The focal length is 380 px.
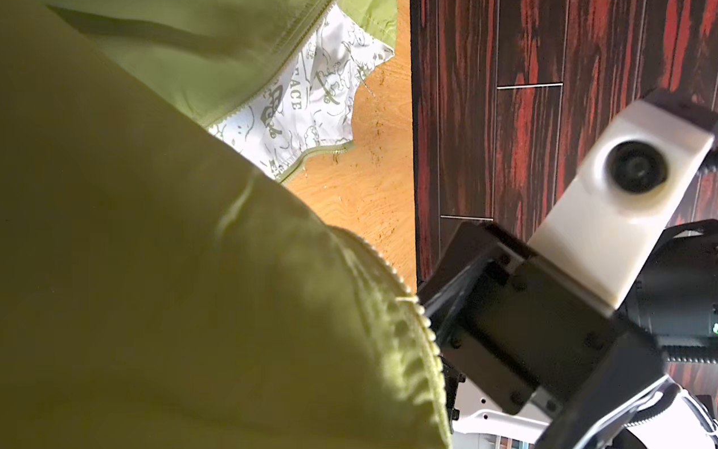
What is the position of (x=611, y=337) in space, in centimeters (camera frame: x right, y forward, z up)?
(10.2, 13.8, -4.2)

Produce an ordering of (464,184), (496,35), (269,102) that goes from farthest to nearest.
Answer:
(464,184)
(496,35)
(269,102)

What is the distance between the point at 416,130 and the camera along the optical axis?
76.8 cm

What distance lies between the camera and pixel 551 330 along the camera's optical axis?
15.2 cm

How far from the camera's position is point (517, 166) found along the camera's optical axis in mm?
691

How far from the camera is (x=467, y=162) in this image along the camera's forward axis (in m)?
0.733

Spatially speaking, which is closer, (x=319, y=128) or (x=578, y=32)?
(x=319, y=128)

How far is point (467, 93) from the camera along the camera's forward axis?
0.708 m

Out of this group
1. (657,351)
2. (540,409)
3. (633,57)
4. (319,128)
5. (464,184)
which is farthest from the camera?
(464,184)

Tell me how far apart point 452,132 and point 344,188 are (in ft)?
1.065

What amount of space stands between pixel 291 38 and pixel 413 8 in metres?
0.505

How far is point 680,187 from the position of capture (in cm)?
11.9

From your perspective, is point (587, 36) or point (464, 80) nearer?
point (587, 36)

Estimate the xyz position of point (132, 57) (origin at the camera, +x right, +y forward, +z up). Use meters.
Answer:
(-0.116, 0.231, 0.081)

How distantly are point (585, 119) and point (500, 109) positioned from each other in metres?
0.145

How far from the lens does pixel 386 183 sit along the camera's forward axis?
0.627m

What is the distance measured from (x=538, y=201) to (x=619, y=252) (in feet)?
1.966

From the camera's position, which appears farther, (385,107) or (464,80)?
(464,80)

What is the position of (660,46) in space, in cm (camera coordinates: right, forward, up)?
(47.1, 55.6, 26.1)

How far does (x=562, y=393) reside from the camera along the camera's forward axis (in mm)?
150

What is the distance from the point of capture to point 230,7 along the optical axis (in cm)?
27.6

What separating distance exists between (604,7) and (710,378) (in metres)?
0.646

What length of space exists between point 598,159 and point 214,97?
0.744ft
